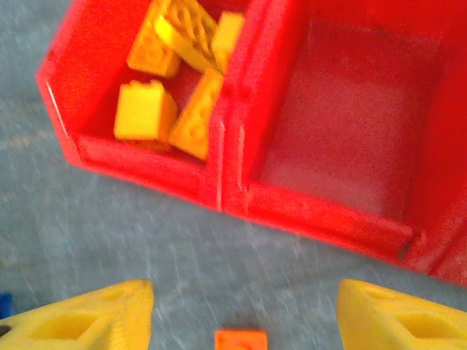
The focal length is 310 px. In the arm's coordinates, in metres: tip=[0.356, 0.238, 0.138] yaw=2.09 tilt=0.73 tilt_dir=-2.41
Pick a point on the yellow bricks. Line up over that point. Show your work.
Yellow bricks: at (146, 109)
Where the gripper would land: (278, 274)
Error right in the image ≈ -0.086 m
Error up in the image ≈ 0.110 m
Image right, in the arm's axes = (cos(yaw), sin(yaw)) = (cos(2.09), sin(2.09)) = (-0.496, 0.868)
Image up, in the arm's axes = (-sin(yaw), cos(yaw)) = (-0.868, -0.496)
Move = error right × image right + error up × image up = -0.086 × (-0.496, 0.868) + 0.110 × (-0.868, -0.496) = (-0.053, -0.129) m
New position = tip + move = (0.356, 0.238) + (-0.053, -0.129) = (0.303, 0.109) m
Length of the move = √((-0.053)² + (-0.129)²) = 0.139 m
Lined up before moving (within 0.02 m)? 0.139 ≥ 0.02, so no
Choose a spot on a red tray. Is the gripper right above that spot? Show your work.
Red tray: at (225, 184)
Where the gripper would land: (278, 274)
Error right in the image ≈ -0.025 m
Error up in the image ≈ 0.051 m
Image right, in the arm's axes = (cos(yaw), sin(yaw)) = (cos(2.09), sin(2.09)) = (-0.496, 0.868)
Image up, in the arm's axes = (-sin(yaw), cos(yaw)) = (-0.868, -0.496)
Move = error right × image right + error up × image up = -0.025 × (-0.496, 0.868) + 0.051 × (-0.868, -0.496) = (-0.032, -0.047) m
New position = tip + move = (0.356, 0.238) + (-0.032, -0.047) = (0.324, 0.191) m
Length of the move = √((-0.032)² + (-0.047)²) = 0.057 m
Lined up (within 0.02 m)? 0.057 ≥ 0.02, so no
